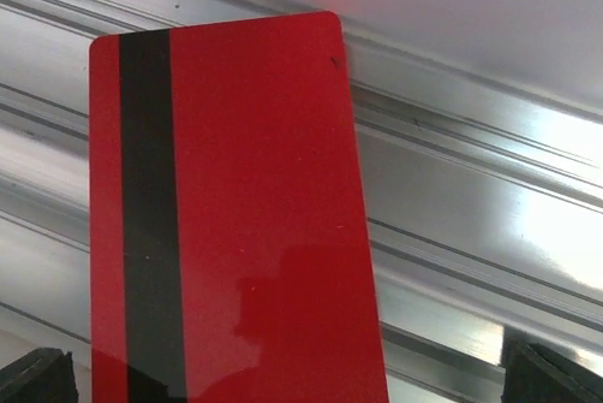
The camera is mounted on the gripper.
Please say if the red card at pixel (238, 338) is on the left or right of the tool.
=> left
